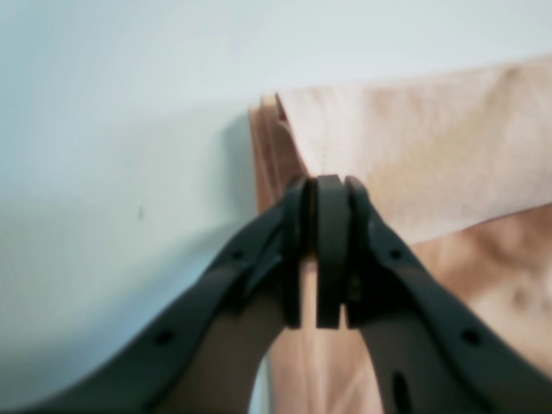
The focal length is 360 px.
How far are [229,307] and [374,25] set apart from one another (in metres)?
0.134

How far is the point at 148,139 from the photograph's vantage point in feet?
0.526

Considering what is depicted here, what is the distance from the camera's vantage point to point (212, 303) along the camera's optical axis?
0.230 feet

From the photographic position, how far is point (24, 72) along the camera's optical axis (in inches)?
6.99

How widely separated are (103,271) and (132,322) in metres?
0.025

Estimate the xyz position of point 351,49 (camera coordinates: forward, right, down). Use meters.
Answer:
(0.149, 0.032, -0.066)

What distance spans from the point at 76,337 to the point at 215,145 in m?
0.096

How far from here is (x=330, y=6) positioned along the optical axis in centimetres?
15.4

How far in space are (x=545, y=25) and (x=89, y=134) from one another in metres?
0.201

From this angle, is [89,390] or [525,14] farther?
[525,14]

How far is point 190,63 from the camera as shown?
6.39 inches

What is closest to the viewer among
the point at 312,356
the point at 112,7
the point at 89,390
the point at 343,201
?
the point at 89,390

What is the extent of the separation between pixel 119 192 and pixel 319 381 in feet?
0.366

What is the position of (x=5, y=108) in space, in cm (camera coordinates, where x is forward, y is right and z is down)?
(17.6, -12.0, -4.4)

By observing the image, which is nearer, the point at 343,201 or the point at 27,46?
the point at 343,201

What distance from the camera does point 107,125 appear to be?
16.5 centimetres

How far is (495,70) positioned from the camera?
14.1 centimetres

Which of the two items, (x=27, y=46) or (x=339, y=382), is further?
(x=27, y=46)

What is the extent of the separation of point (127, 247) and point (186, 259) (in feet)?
0.086

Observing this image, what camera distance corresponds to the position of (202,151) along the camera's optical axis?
154 millimetres

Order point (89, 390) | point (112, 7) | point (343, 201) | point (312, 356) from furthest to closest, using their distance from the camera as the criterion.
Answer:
point (112, 7) → point (312, 356) → point (343, 201) → point (89, 390)

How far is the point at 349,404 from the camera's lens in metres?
0.122

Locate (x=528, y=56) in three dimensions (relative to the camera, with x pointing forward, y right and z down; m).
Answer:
(0.138, 0.105, -0.063)
